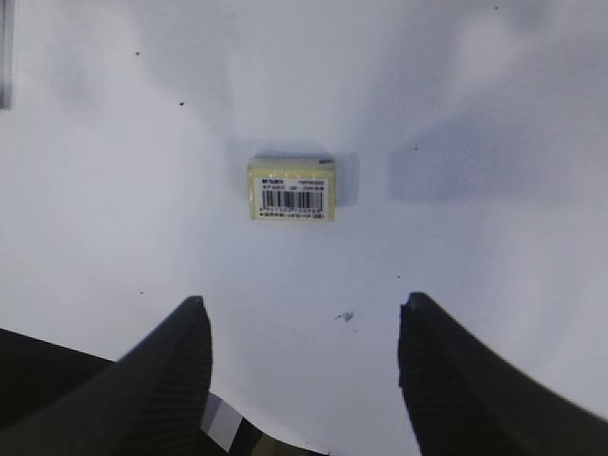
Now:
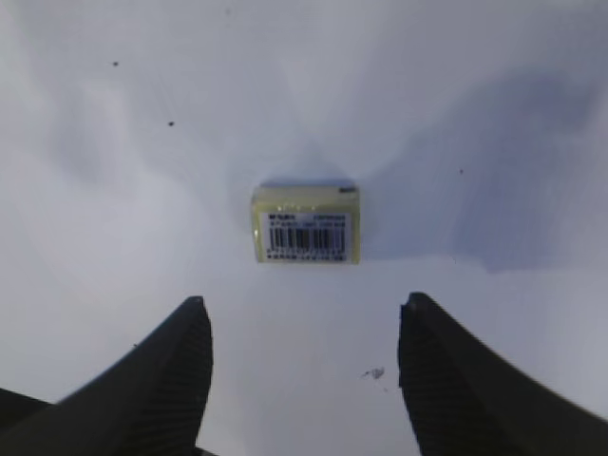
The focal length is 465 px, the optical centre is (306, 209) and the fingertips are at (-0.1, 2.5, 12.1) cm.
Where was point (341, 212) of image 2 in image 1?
[320, 178]
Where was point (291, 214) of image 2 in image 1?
[280, 179]
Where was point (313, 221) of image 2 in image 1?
[298, 185]
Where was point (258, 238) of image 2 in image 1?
[253, 199]
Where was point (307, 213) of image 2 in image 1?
[293, 179]
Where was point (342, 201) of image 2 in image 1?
[321, 171]
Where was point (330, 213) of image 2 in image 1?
[311, 179]
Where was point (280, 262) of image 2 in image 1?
[270, 219]
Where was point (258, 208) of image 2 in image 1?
[253, 174]
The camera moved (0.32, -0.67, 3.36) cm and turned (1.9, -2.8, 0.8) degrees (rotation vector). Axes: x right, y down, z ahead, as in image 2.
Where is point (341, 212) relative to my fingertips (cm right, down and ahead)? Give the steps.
Same point in image 1: (320, 178)
Lens distortion: small
Without the rotation = (320, 178) rotated by (-1.9, 2.8, -0.8) degrees = (342, 193)
Disparity in y = 193 − 212 = -19 px
Pixels from centre = 193 − 209 = -16 px
Depth = (focal length × move down − pixels from centre × move ahead) ÷ disparity = (465 × (-0.67) − (-16) × 3.36) ÷ (-19) = (-311.55 − (-53.76)) ÷ (-19) = -257.79 ÷ (-19) = 13.6 cm
Right of the camera = (x − centre x) × depth ÷ focal length = (341 − 306) × 13.6 ÷ 465 = 1.0 cm
Down from the camera = (y − centre y) × depth ÷ focal length = (212 − 209) × 13.6 ÷ 465 = 0.1 cm
From the fingertips = (right, down, depth) − fingertips = (1.0, 0.1, 13.6) − (-0.1, 2.5, 12.1) = (1.1, -2.4, 1.5) cm
Between the fingers? no
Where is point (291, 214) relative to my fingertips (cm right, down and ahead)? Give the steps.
Same point in image 1: (280, 179)
Lens distortion: small
Without the rotation = (280, 179) rotated by (-1.9, 2.8, -0.8) degrees = (302, 195)
Disparity in y = 195 − 214 = -19 px
Pixels from centre = 195 − 209 = -14 px
Depth = (focal length × move down − pixels from centre × move ahead) ÷ disparity = (465 × (-0.67) − (-14) × 3.36) ÷ (-19) = (-311.55 − (-47.04)) ÷ (-19) = -264.51 ÷ (-19) = 13.9 cm
Right of the camera = (x − centre x) × depth ÷ focal length = (291 − 306) × 13.9 ÷ 465 = -0.4 cm
Down from the camera = (y − centre y) × depth ÷ focal length = (214 − 209) × 13.9 ÷ 465 = 0.1 cm
From the fingertips = (right, down, depth) − fingertips = (-0.4, 0.1, 13.9) − (-0.1, 2.5, 12.1) = (-0.3, -2.4, 1.8) cm
Between the fingers? no
